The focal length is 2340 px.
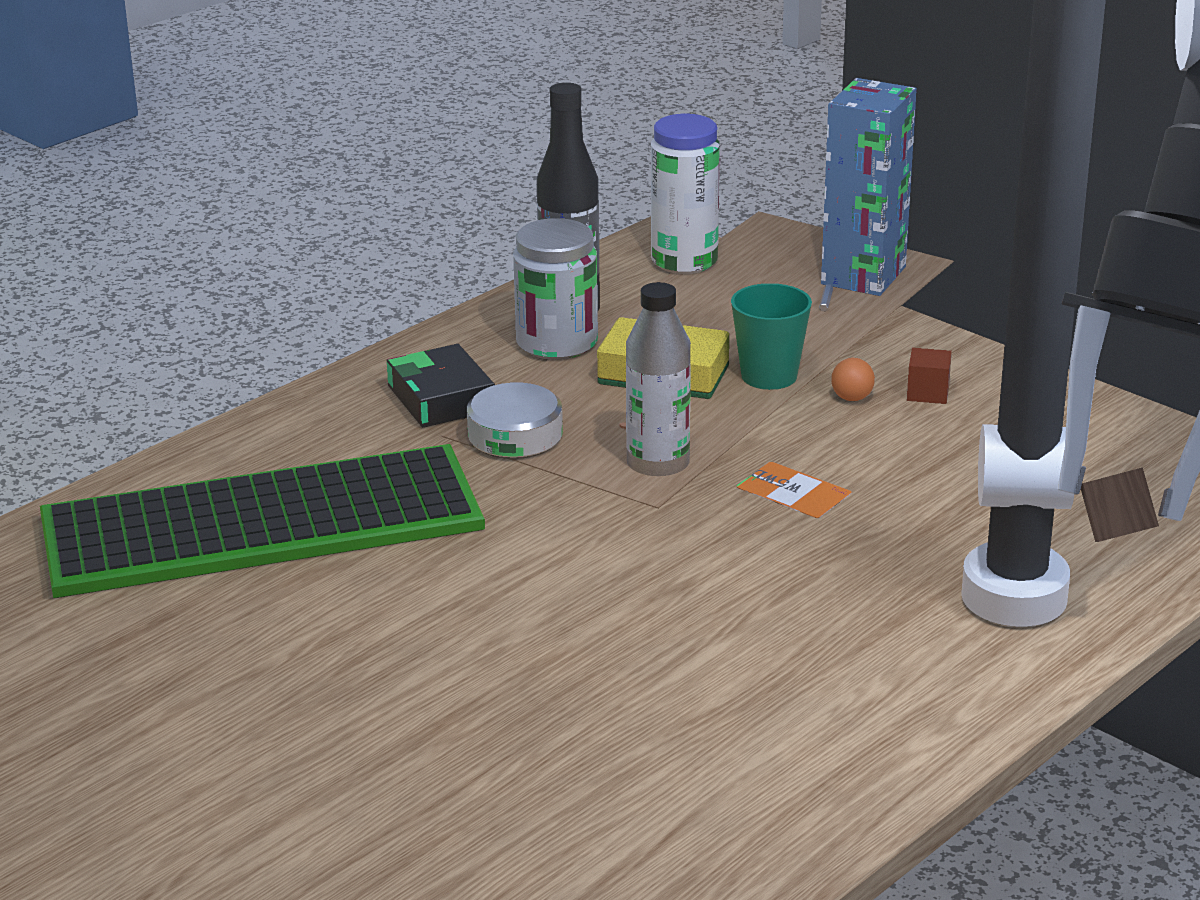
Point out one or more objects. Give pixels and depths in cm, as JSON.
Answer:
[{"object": "box", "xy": [436, 383], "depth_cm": 213.4}, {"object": "cube", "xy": [929, 375], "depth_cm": 214.1}]

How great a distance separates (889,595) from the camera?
188.3cm

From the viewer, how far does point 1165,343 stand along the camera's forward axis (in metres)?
2.53

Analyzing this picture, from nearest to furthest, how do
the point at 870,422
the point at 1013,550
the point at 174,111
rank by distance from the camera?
the point at 1013,550
the point at 870,422
the point at 174,111

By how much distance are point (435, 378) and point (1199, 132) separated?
39.23 inches

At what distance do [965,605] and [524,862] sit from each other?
461mm

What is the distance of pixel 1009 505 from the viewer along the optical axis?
5.920 ft

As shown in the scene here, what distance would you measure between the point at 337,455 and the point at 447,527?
173 mm

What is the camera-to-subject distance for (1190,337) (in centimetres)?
250.5

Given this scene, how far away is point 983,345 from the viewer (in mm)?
2251

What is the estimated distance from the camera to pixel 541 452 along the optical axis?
2075 mm

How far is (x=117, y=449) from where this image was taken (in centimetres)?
341.9

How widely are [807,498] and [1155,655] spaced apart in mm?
339

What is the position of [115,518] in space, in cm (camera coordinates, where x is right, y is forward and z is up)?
(-40.7, 196.9, -5.8)

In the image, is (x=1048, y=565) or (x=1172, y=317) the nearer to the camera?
(x=1172, y=317)

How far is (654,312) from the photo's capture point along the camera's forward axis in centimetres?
198.1

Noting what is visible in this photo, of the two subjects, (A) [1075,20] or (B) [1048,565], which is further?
(B) [1048,565]

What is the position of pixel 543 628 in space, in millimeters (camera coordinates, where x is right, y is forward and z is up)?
(-45, 1849, -141)
